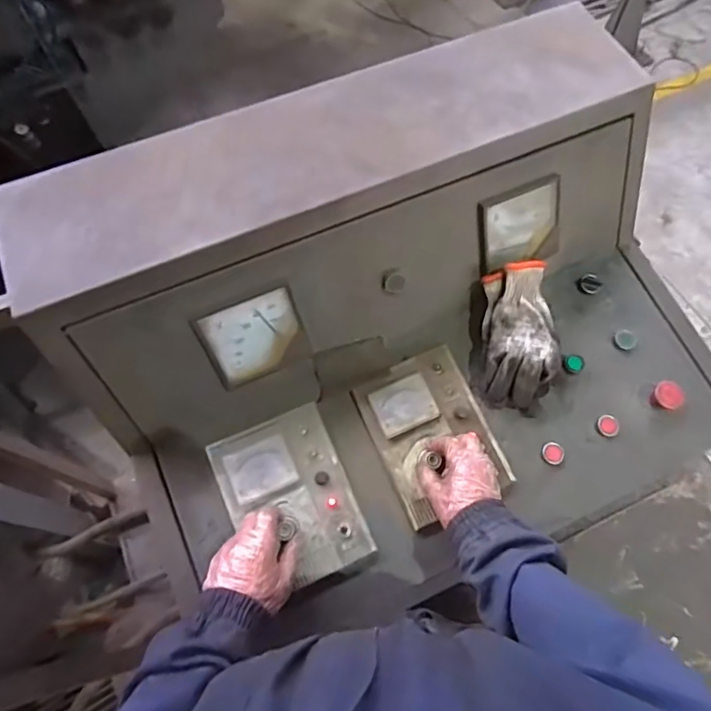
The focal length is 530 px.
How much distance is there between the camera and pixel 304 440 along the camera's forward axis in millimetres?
687

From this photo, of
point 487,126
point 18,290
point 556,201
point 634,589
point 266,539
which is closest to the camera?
point 18,290

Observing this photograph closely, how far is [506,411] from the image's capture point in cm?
74.6

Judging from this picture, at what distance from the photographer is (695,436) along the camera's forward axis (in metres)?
0.77

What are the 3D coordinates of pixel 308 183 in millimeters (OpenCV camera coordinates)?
(-52, -193, 603)

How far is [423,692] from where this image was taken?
0.33m

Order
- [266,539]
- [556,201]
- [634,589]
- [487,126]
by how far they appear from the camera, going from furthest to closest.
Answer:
[634,589]
[556,201]
[487,126]
[266,539]

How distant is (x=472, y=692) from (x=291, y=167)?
20.43 inches

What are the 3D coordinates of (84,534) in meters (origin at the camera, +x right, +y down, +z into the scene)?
(-0.692, 0.458, 1.418)

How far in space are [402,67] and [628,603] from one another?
1374 mm

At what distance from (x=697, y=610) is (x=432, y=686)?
1.36 meters

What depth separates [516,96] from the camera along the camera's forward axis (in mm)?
667

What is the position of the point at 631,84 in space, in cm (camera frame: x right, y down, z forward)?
(36.1, -35.5, 67.5)

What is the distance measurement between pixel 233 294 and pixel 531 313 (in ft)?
1.29

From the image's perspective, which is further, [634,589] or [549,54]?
[634,589]

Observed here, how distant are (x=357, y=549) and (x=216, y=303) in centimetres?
33.8

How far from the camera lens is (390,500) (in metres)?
0.69

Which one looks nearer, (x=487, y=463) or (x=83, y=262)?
(x=83, y=262)

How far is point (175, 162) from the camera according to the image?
0.56m

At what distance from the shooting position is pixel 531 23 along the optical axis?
708mm

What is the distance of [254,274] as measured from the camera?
58.7 cm

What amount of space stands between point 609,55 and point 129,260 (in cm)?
66.6

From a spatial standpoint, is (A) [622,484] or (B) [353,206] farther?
(A) [622,484]
